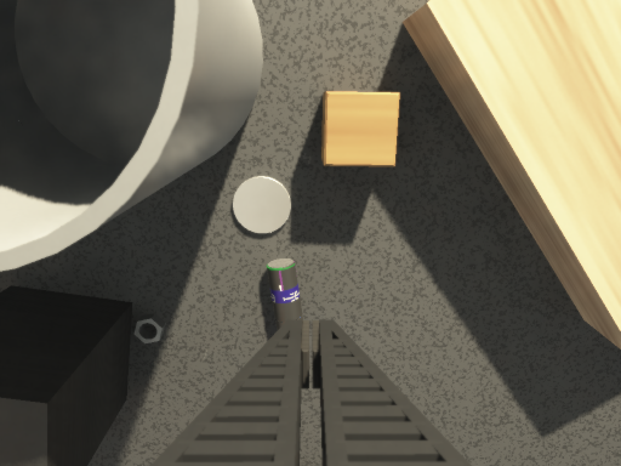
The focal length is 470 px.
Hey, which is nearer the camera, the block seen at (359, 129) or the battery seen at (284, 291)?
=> The block
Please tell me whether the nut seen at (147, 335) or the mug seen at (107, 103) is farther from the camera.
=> The nut
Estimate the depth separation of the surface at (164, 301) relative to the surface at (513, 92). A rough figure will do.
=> 2 inches
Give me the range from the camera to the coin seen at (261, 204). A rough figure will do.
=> 7 inches
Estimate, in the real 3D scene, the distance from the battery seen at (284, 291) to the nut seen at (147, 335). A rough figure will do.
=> 2 inches
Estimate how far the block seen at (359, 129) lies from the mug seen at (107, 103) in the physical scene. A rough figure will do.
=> 3 inches
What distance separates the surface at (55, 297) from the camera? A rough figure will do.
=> 7 inches
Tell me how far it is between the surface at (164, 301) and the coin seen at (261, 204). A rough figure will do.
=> 2 inches
